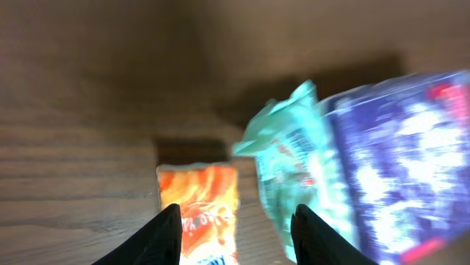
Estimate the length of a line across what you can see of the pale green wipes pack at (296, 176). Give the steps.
Physical size ≈ 6.2 cm
Opposite edges: (259, 190), (338, 161)
Size in the image = √((338 − 259)² + (190 − 161)²) = 84 px
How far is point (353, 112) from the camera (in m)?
0.155
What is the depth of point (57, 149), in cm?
15.1
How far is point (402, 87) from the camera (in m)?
0.169
